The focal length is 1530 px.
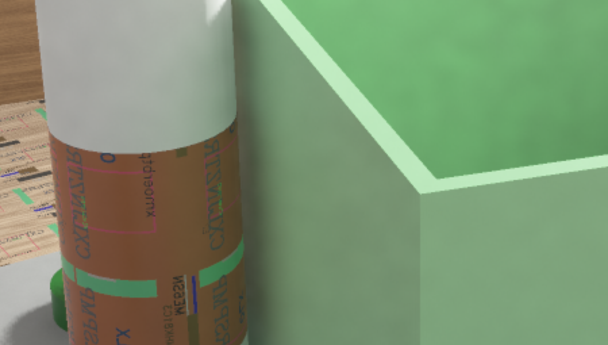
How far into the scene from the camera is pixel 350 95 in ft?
1.812

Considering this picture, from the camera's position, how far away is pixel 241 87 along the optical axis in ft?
2.369

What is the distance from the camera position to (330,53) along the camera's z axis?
2.884 ft

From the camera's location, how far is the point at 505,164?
0.940 meters

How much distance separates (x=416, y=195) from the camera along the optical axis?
0.478 m

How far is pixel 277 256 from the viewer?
0.694 metres
